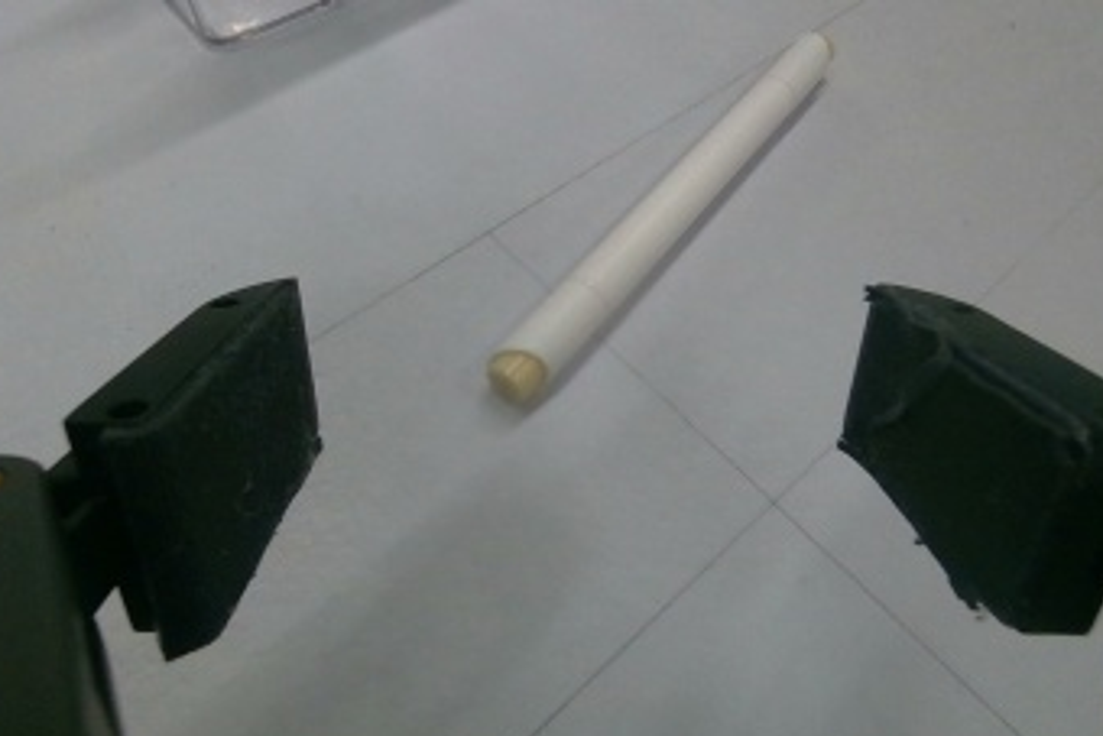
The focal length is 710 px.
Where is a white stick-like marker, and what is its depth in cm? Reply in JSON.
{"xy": [556, 332], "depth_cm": 15.0}
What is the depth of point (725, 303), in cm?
16.8
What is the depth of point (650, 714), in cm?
12.3
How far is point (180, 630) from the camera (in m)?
0.076
